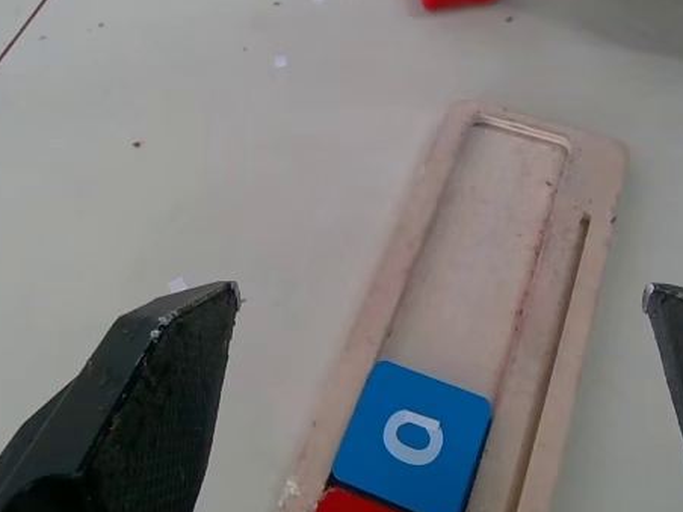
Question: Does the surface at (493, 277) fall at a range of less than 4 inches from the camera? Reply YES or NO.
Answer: NO

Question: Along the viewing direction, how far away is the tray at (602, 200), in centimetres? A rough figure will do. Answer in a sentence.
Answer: Along the camera's viewing axis, the tray at (602, 200) is 17 centimetres out.

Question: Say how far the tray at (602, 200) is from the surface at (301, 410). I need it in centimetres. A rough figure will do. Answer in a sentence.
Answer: The tray at (602, 200) and the surface at (301, 410) sit about 11 centimetres from each other.

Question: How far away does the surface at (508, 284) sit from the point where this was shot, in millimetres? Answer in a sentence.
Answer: The surface at (508, 284) lies at roughly 164 millimetres from the camera.

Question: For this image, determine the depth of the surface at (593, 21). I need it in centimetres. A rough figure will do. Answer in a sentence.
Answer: The surface at (593, 21) is at a depth of 21 centimetres.

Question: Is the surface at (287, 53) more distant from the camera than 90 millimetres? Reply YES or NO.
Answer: YES

